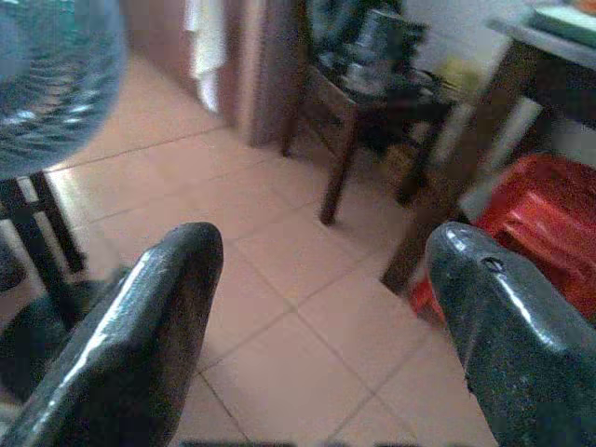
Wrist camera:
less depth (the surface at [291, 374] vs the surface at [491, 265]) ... surface at [491, 265]
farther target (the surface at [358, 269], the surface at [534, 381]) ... surface at [358, 269]
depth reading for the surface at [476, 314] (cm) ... 7.6
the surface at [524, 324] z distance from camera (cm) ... 6.3
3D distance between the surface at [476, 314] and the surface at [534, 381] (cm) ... 1.7
